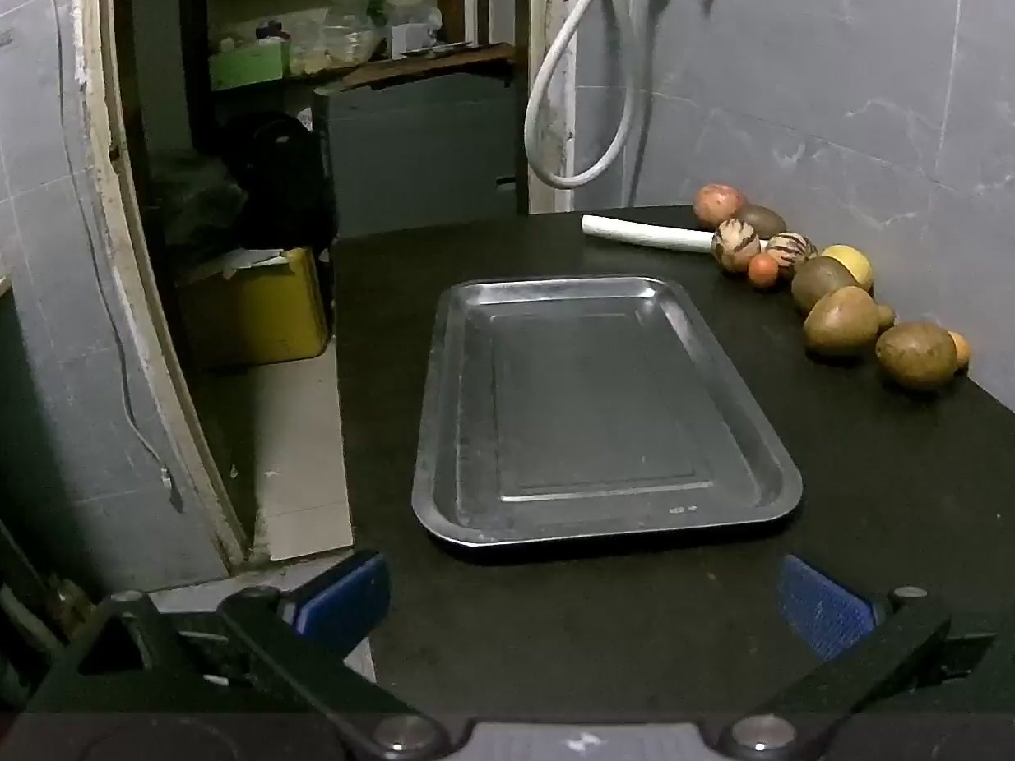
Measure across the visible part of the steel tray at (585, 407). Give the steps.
True size ≈ 20.4 cm
Opposite edges: (421, 421), (748, 390)
Size in the image = √((748 − 421)² + (421 − 390)²) = 328 px
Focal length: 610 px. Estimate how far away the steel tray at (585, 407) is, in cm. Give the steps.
Distance from the camera = focal length × true size ÷ size in the image = 610 × 20.4 ÷ 328 = 37.9 cm
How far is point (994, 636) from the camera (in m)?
0.08
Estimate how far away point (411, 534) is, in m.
0.29
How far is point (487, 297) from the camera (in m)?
0.50
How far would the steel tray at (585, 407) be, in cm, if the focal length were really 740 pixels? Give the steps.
Distance from the camera = focal length × true size ÷ size in the image = 740 × 20.4 ÷ 328 = 46.0 cm
